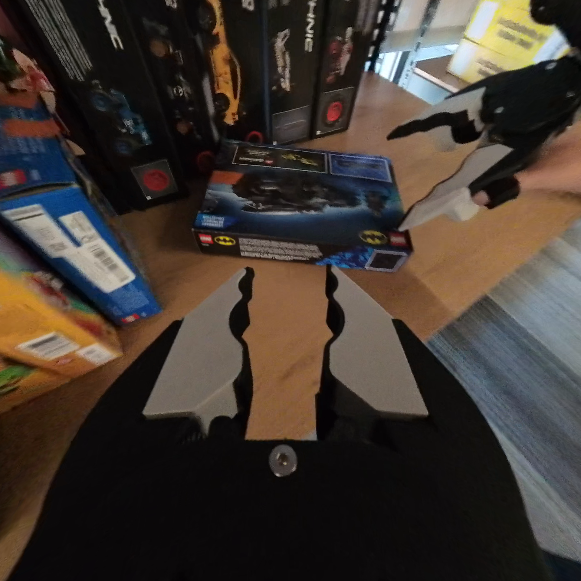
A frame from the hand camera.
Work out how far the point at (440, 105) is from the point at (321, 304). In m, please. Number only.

0.253

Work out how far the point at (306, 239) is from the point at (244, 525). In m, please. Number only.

0.262

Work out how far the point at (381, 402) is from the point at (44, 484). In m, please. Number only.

0.287

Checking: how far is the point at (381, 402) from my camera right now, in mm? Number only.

65

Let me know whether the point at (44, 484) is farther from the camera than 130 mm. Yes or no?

yes

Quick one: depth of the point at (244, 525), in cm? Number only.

4.2

